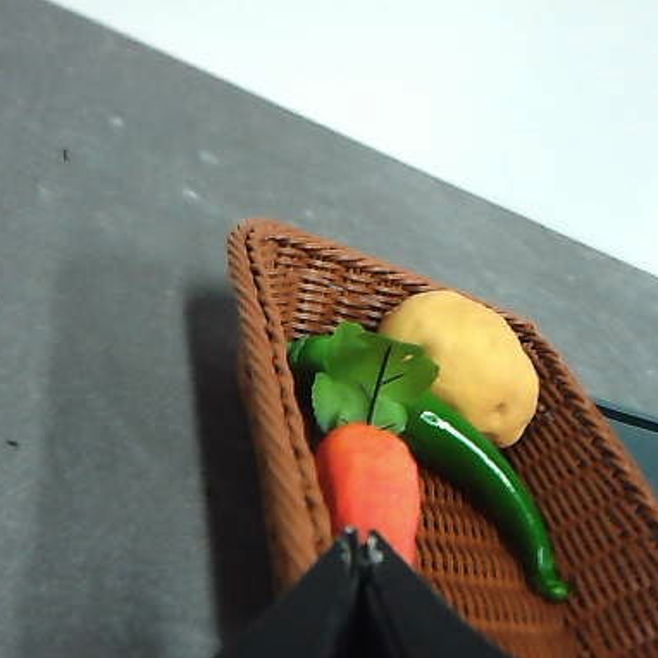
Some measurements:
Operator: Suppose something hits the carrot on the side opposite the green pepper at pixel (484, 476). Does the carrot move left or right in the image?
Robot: Right
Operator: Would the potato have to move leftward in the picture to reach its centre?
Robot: Yes
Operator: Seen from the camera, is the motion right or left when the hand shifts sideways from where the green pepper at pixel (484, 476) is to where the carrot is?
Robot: Left
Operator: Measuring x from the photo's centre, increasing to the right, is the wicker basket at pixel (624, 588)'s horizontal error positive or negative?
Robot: Positive
